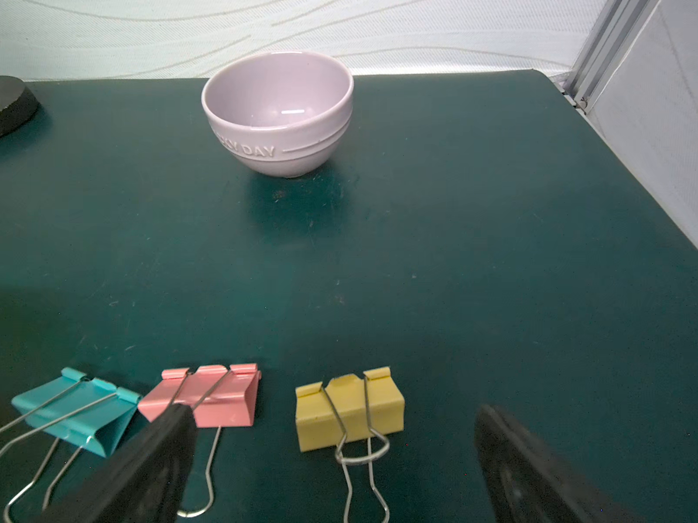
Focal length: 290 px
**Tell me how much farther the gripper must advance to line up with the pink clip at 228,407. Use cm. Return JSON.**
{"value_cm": 3.2}

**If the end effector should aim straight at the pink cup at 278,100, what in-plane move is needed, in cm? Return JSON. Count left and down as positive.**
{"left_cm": 4.9, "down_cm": -8.6}

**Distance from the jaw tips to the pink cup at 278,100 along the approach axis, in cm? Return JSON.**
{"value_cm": 24.3}

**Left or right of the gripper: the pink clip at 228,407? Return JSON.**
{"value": "left"}

